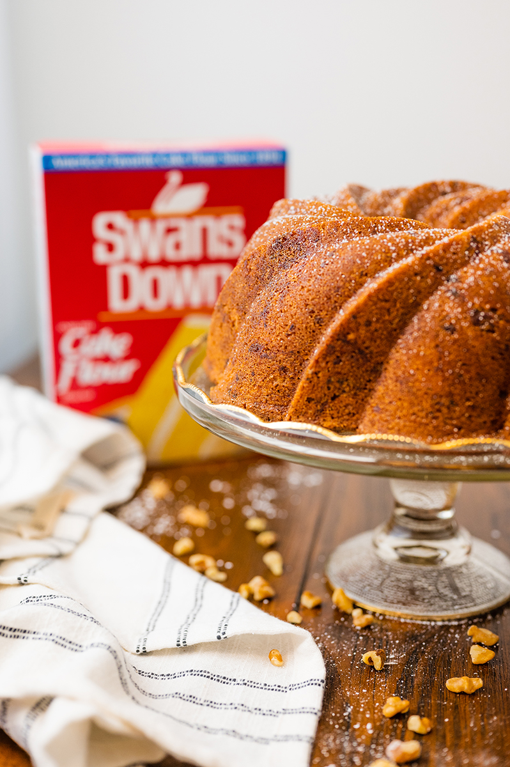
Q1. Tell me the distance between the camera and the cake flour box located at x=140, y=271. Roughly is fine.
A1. ~72 cm

